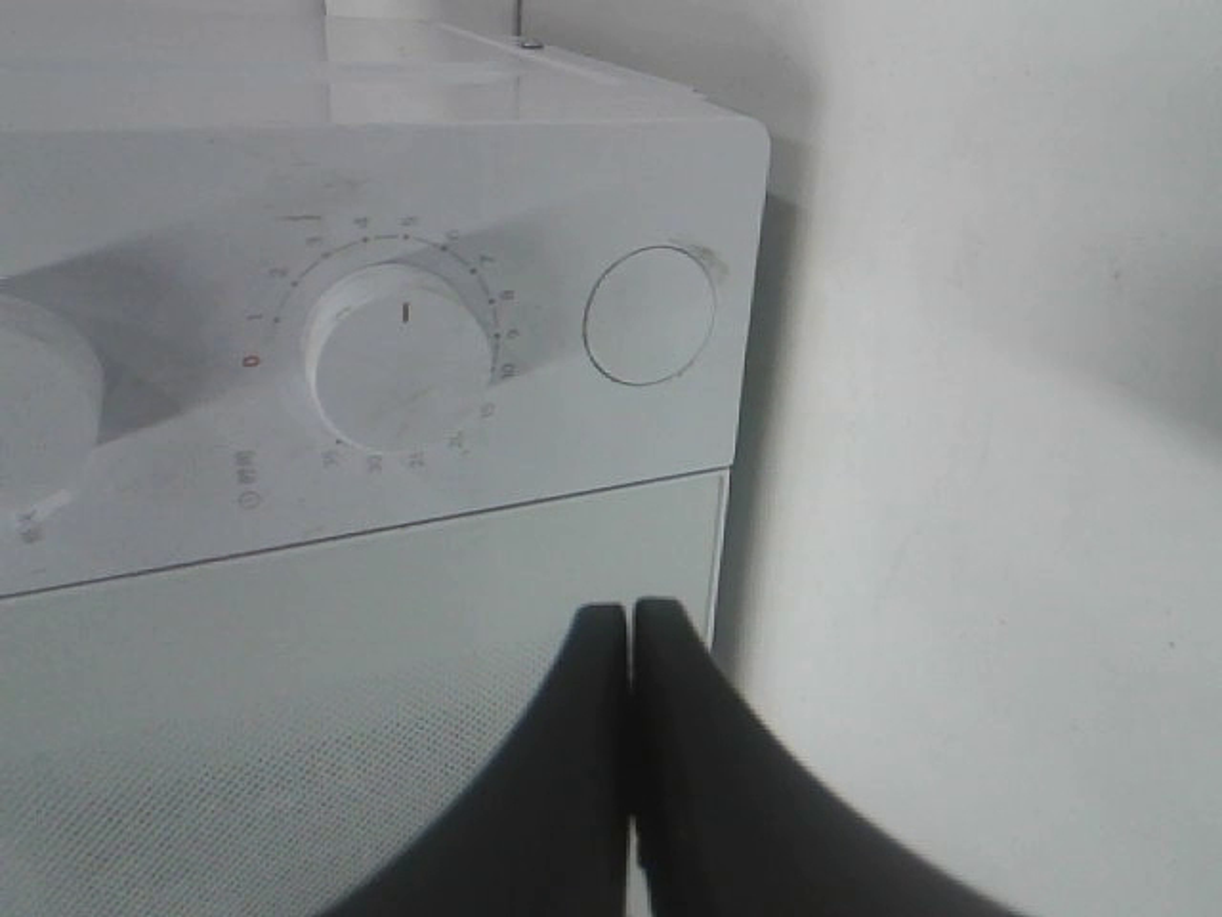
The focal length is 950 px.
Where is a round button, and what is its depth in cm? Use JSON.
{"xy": [650, 316], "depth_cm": 22.8}
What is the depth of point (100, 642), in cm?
21.5
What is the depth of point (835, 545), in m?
0.234
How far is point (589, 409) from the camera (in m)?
0.233
